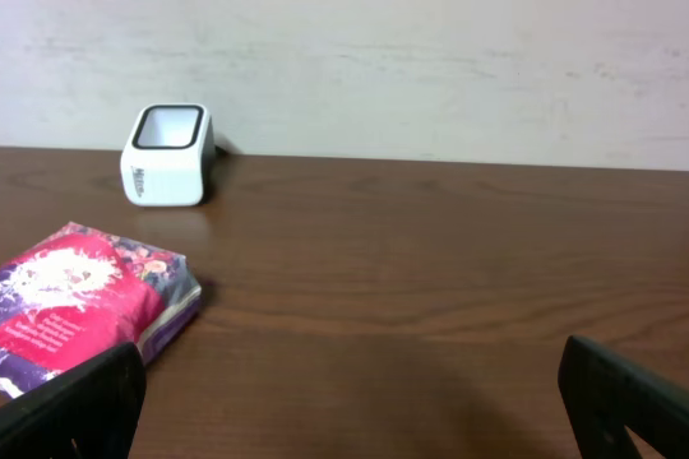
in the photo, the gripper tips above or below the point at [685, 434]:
above
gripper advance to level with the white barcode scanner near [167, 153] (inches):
14.6
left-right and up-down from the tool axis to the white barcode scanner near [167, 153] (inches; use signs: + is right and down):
(-7.7, 1.7)
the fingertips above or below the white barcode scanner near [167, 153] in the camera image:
below
